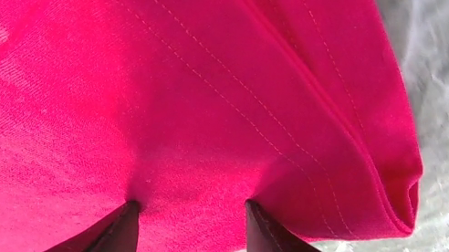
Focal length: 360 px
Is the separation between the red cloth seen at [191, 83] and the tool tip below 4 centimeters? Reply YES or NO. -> NO.
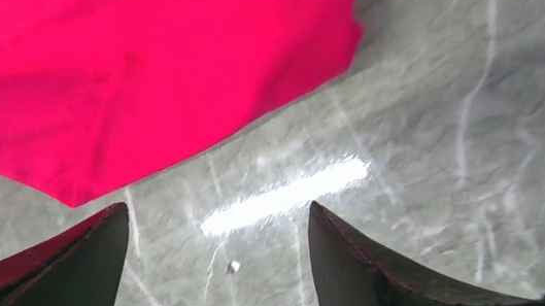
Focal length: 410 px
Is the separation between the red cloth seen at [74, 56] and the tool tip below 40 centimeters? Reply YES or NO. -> YES.
